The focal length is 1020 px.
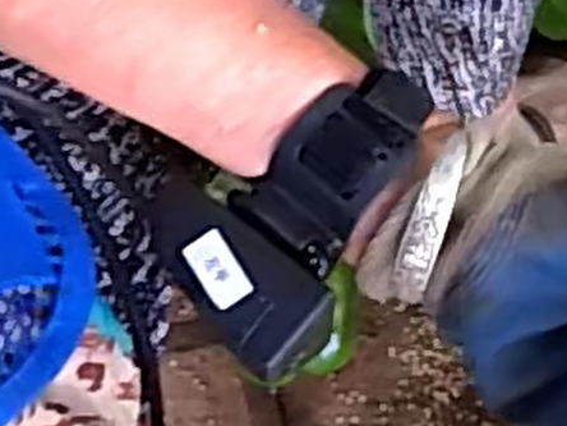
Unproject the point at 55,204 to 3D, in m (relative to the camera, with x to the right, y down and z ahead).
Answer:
(-0.072, -0.004, 0.363)

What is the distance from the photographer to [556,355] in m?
0.330

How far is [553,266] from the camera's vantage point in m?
0.321

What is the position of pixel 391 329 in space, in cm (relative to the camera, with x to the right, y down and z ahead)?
(7.7, 8.2, 73.4)

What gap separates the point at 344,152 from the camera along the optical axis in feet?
1.074

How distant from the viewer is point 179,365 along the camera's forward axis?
760 millimetres

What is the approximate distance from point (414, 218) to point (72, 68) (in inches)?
4.57

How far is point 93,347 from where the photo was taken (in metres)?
0.345

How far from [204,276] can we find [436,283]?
0.238 ft

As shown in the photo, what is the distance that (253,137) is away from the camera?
0.337 meters

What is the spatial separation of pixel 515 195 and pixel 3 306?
0.503 feet

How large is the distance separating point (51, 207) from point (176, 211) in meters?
0.040

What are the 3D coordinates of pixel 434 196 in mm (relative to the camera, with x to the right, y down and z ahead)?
(48, -5, 323)

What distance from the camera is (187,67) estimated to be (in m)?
0.331

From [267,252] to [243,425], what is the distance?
0.400m

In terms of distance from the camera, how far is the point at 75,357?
1.116 feet

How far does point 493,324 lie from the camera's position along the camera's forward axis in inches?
12.91
